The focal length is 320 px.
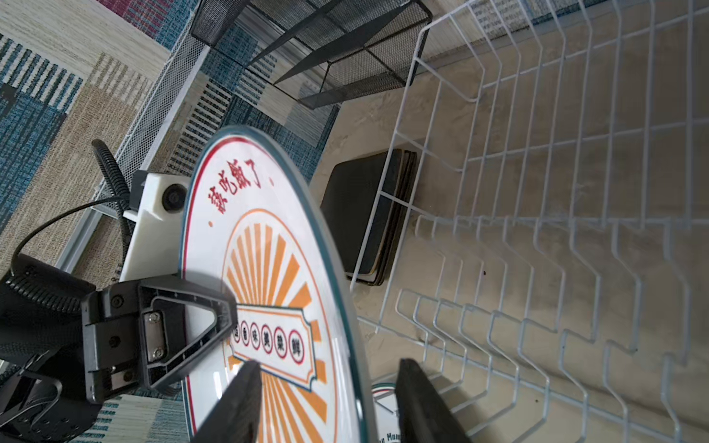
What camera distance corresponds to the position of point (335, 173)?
651 mm

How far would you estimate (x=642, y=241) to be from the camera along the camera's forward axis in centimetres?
30.1

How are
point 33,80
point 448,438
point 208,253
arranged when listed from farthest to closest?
1. point 33,80
2. point 208,253
3. point 448,438

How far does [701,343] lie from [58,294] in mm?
480

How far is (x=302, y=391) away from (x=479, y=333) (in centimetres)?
29.5

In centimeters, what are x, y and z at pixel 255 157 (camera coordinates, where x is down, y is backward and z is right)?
(-2.6, -13.4, -4.3)

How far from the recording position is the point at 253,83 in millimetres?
763

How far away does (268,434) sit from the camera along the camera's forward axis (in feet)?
0.542

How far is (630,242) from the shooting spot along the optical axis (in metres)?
0.307

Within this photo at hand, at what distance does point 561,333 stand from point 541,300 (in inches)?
1.28

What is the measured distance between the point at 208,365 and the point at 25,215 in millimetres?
624

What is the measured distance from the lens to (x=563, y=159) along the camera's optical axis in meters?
0.374

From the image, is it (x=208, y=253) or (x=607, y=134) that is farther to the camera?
(x=607, y=134)

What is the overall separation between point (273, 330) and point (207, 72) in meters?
0.726

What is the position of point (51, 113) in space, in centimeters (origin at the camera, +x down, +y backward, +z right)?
(-19.1, -55.1, -57.1)

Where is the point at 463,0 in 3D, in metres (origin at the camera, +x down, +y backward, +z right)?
(-0.325, -0.497, 0.169)

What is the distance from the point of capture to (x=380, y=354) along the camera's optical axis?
1.530 ft

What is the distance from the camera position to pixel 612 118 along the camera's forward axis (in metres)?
0.342

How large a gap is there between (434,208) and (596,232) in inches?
7.66

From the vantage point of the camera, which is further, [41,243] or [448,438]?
[41,243]

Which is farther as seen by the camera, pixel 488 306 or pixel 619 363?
pixel 488 306

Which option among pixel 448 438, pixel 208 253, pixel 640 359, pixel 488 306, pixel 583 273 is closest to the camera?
pixel 448 438

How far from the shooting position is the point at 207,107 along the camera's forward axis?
0.710m
